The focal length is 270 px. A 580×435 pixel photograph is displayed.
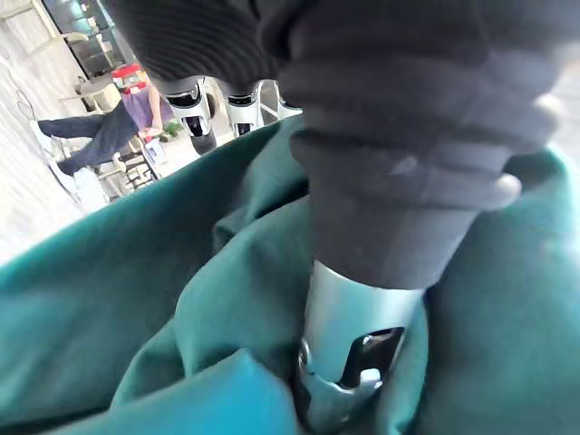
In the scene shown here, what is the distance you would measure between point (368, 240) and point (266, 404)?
0.051 m

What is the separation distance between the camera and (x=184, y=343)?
0.078 metres

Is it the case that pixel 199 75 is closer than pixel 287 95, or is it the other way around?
pixel 287 95

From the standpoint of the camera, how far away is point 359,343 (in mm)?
69

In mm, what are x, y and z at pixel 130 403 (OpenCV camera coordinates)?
(-46, 50, 76)

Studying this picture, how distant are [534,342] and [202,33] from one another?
0.114 metres

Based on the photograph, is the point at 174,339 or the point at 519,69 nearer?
the point at 519,69

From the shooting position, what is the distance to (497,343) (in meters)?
0.071

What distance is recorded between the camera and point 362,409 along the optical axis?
2.93 inches

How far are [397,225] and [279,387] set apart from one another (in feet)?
0.176

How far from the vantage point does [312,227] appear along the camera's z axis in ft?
0.252

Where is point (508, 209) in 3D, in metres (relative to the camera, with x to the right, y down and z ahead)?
(0.059, -0.004, 0.076)

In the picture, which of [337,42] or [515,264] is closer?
[337,42]

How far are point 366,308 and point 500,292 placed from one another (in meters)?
0.037

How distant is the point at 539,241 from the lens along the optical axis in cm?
7.2

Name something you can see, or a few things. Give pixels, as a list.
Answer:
- cloth (136, 300)

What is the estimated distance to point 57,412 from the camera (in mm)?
93

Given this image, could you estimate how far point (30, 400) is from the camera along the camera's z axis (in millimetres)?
94
